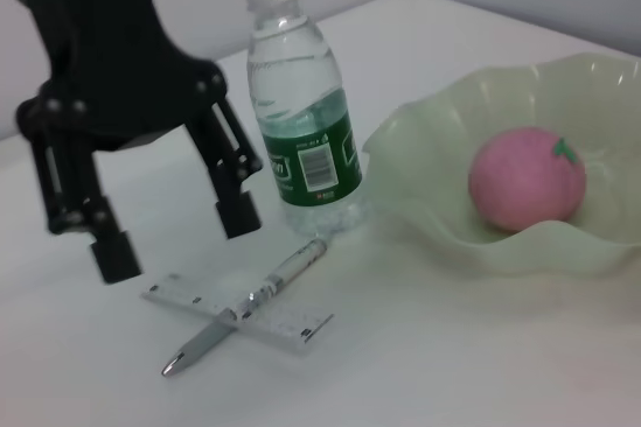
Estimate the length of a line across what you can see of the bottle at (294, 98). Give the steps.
Physical size ≈ 5.7 cm
Opposite edges: (253, 109), (342, 87)
Size in pixels = √((342 − 253)² + (109 − 87)²) = 92 px
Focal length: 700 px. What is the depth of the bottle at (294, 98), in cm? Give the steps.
Depth = focal length × physical size / size in pixels = 700 × 5.7 / 92 = 43.4 cm
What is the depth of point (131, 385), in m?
0.411
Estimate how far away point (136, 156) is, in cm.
68.1
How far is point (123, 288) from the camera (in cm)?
49.7
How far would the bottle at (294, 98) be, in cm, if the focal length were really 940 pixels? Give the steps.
Depth = focal length × physical size / size in pixels = 940 × 5.7 / 92 = 58.2 cm
